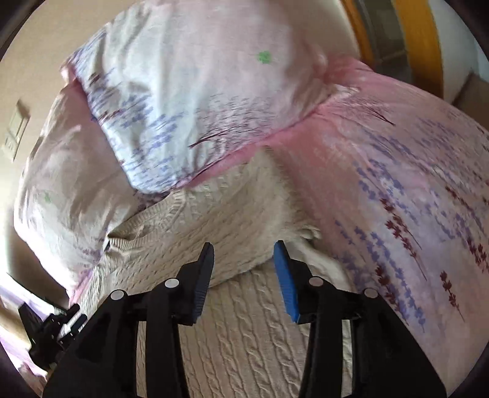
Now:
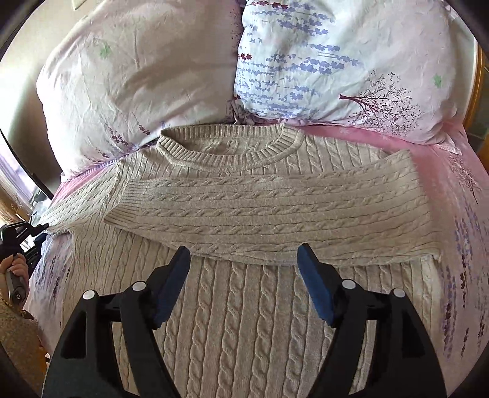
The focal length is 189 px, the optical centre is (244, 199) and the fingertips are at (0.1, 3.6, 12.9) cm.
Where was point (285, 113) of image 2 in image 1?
[170, 182]
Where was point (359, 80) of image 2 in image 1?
[192, 125]
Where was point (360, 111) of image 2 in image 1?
[214, 144]
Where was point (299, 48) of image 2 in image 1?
[144, 134]
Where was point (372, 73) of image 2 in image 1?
[198, 111]
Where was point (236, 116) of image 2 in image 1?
[146, 201]
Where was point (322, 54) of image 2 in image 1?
[158, 128]
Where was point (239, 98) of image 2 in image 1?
[137, 189]
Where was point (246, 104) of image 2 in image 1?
[145, 190]
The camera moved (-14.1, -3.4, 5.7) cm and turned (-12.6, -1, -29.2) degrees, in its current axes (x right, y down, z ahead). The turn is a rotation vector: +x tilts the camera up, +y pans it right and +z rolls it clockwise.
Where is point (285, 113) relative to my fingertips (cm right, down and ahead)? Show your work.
Same point in image 1: (170, 182)
Lens distortion: too large to triangulate
Depth ≈ 25.0 cm
Right of the camera ≈ 6.1 cm
Down from the camera ≈ -12.4 cm
From the fingertips = (right, down, depth) − fingertips = (6.1, -12.4, 25.0) − (0.1, 3.6, 12.9) = (6.0, -16.0, 12.1) cm
Would closing now pinch that exact spot? no
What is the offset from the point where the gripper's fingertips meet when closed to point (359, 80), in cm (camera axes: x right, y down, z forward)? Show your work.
Same point in image 1: (192, 125)
Lens distortion: too large to triangulate
Depth ≈ 16.8 cm
Right of the camera ≈ 14.5 cm
Down from the camera ≈ -14.9 cm
From the fingertips = (right, down, depth) − fingertips = (14.5, -14.9, 16.8) − (0.1, 3.6, 12.9) = (14.4, -18.5, 3.9) cm
Would closing now pinch that exact spot? no
